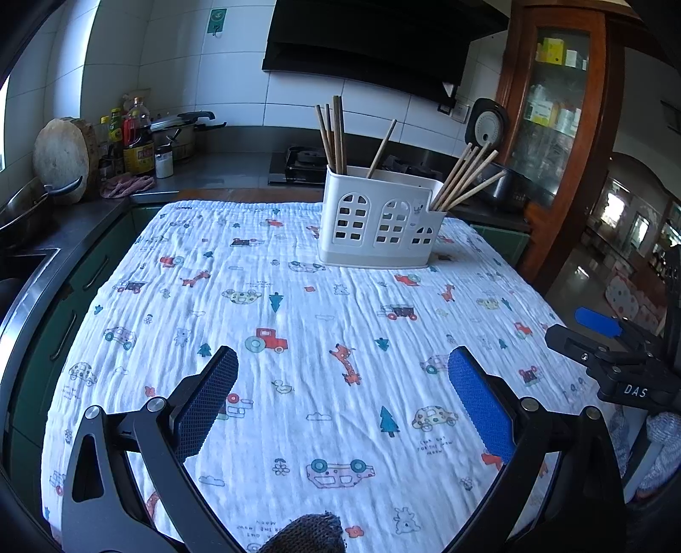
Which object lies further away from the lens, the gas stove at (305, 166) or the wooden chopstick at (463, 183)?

gas stove

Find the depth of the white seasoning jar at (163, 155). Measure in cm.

63.6

